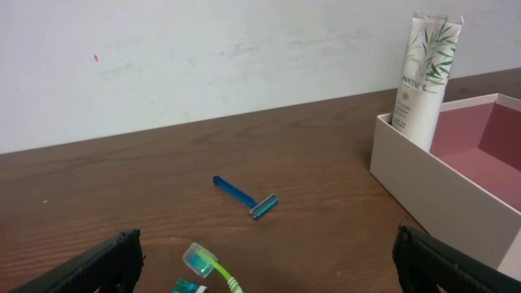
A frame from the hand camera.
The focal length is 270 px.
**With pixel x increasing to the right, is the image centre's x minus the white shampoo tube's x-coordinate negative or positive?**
negative

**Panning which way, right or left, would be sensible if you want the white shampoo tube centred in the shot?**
right

